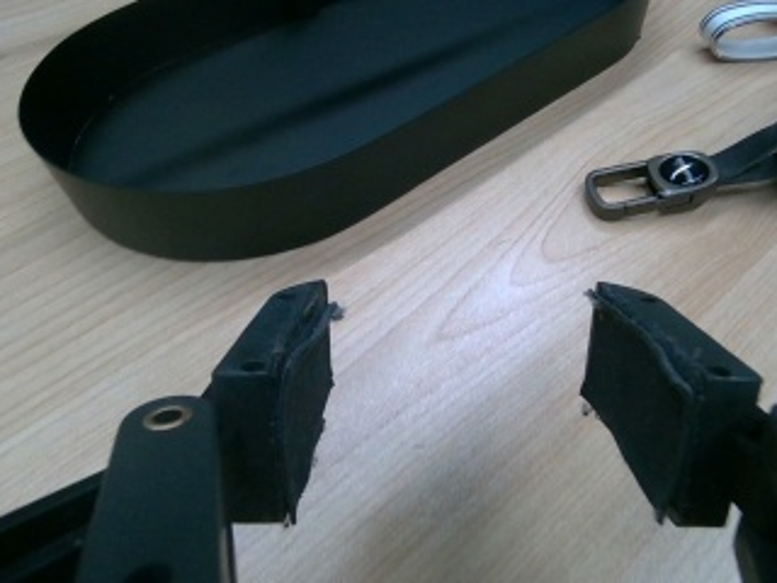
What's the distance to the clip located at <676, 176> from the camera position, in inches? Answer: The camera is 7.0 in from the clip located at <676, 176>.
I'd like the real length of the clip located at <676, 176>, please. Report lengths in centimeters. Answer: That's around 4.2 cm.
